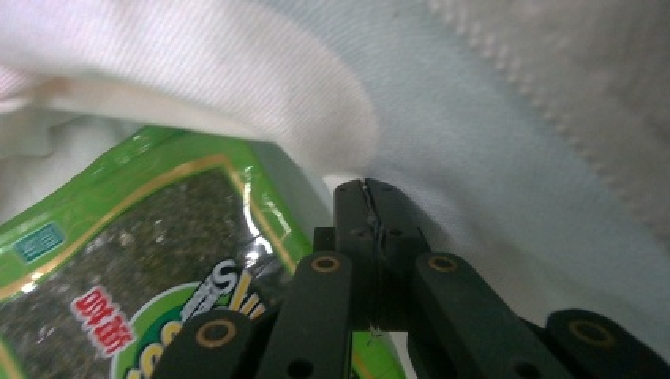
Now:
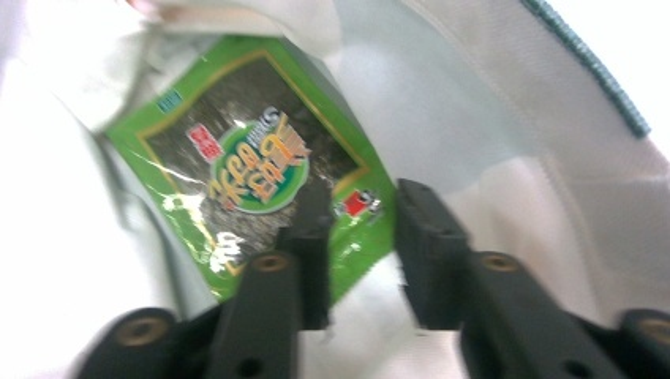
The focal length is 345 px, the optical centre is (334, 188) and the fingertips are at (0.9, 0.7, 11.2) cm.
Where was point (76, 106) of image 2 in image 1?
out of view
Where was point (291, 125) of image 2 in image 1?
[255, 292]
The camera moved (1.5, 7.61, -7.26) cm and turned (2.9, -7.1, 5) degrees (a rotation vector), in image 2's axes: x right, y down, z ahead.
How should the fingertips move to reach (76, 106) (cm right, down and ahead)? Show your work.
Match in image 1: out of view, so can't triangulate
Depth by eye ≈ 17.4 cm
Right of the camera ≈ -13.2 cm
Down from the camera ≈ -4.2 cm
From the fingertips = (right, down, depth) − fingertips = (-13.2, -4.2, 17.4) − (0.9, 0.7, 11.2) = (-14.1, -4.9, 6.2) cm
Would the fingertips close on that exact spot? no
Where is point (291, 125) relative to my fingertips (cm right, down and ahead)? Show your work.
Match in image 1: (255, 292)
Lens distortion: small
Corrected for the turn = (255, 292) rotated by (-2.9, 7.1, -5) degrees = (308, 314)
Parallax in y = 314 − 125 = 189 px
Pixels from centre = 314 − 188 = 126 px
Depth = (focal length × move down − pixels from centre × move ahead) ÷ parallax = (345 × 7.61 − 126 × (-7.26)) ÷ 189 = (2625.45 − (-914.76)) ÷ 189 = 3540.21 ÷ 189 = 18.7 cm
Right of the camera = (x − centre x) × depth ÷ focal length = (291 − 334) × 18.7 ÷ 345 = -2.3 cm
Down from the camera = (y − centre y) × depth ÷ focal length = (125 − 188) × 18.7 ÷ 345 = -3.4 cm
From the fingertips = (right, down, depth) − fingertips = (-2.3, -3.4, 18.7) − (0.9, 0.7, 11.2) = (-3.2, -4.1, 7.5) cm
Would the fingertips close on that exact spot? no
